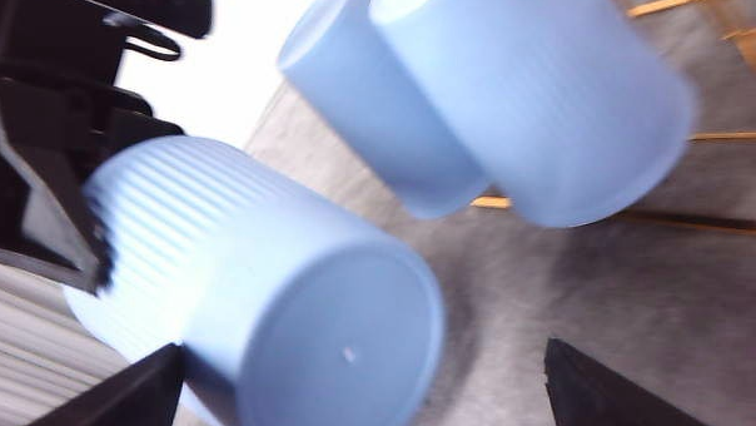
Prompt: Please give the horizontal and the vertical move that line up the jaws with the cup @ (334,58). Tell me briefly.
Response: 0.5in left and 2.0in up should do it.

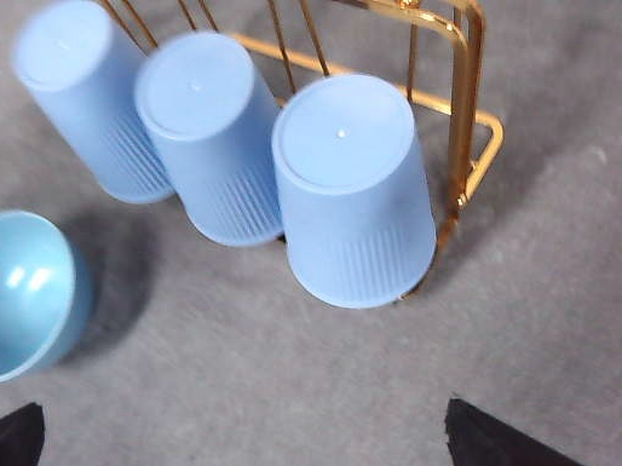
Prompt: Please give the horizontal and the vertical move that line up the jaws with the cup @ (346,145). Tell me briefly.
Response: 1.5in right and 1.9in up should do it.

